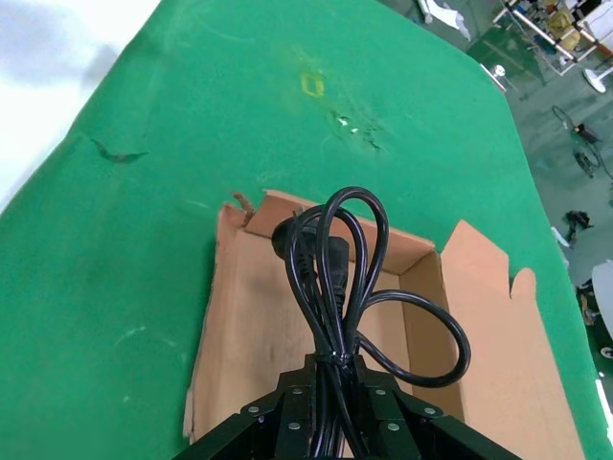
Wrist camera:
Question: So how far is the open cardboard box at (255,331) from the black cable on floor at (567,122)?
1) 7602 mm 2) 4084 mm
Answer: 2)

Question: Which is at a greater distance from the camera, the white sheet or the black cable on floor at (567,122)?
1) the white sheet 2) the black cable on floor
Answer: 2)

